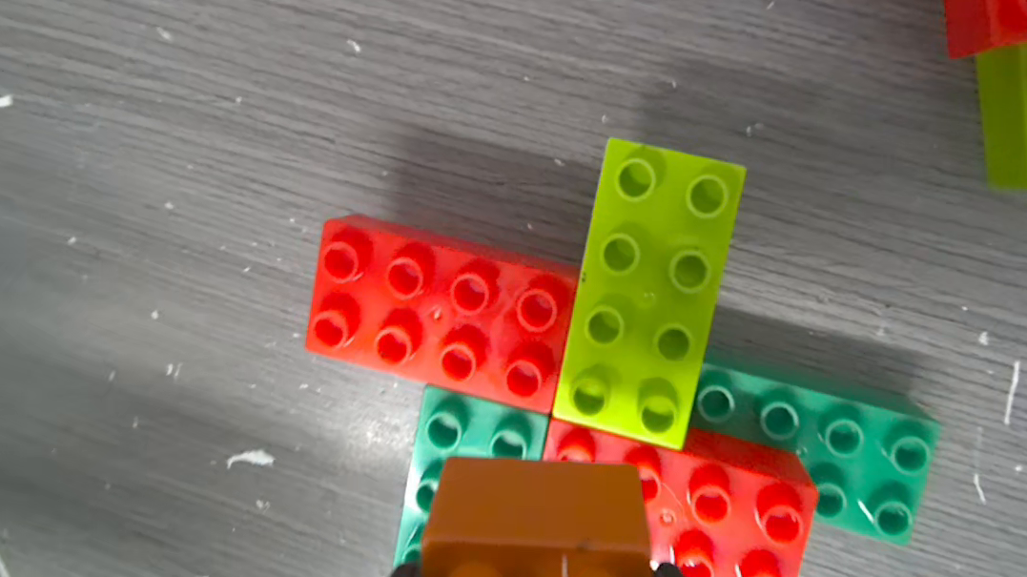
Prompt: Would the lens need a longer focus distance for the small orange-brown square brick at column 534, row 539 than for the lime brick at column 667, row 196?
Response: no

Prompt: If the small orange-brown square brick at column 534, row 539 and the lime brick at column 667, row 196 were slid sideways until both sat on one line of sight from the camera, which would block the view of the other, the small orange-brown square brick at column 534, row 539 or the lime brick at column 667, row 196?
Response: the small orange-brown square brick

